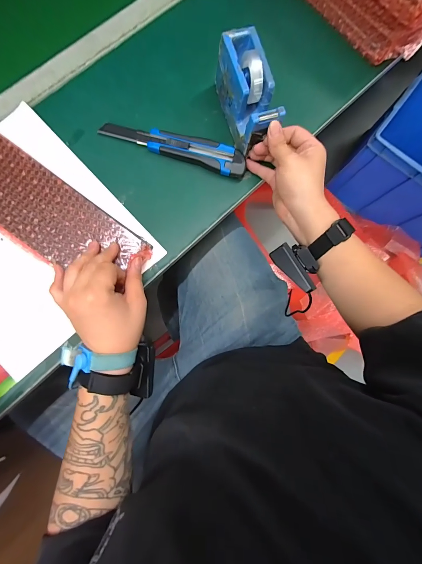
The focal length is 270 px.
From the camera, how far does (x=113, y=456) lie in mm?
314

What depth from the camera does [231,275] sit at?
0.481 meters

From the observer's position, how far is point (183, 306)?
523 mm

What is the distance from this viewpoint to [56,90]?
39.5 cm

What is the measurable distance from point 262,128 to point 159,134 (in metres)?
0.148

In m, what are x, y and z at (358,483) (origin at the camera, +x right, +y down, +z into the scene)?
(0.084, 0.114, 0.151)

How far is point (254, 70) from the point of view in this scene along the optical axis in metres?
0.330

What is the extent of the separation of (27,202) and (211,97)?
0.996 ft

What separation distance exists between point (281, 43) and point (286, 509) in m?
0.627

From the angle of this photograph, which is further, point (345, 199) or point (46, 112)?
point (345, 199)

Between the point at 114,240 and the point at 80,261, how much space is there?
5.4 cm

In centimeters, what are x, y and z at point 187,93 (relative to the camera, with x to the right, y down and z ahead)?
(-3.6, -28.4, 40.2)

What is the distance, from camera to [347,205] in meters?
1.152

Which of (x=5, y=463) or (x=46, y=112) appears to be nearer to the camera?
(x=46, y=112)

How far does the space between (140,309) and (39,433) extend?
38.8cm

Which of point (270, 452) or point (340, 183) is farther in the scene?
point (340, 183)

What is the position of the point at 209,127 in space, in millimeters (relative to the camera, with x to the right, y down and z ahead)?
(-3, -235, 404)

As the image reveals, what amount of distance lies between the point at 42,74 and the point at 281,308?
1.702 feet

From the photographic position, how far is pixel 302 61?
471 mm

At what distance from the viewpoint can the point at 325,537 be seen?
141 mm

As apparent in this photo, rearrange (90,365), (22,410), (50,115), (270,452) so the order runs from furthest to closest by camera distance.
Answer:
(22,410), (50,115), (90,365), (270,452)

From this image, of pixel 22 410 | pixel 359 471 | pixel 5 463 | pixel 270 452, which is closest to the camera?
pixel 359 471

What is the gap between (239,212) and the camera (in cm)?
108.0
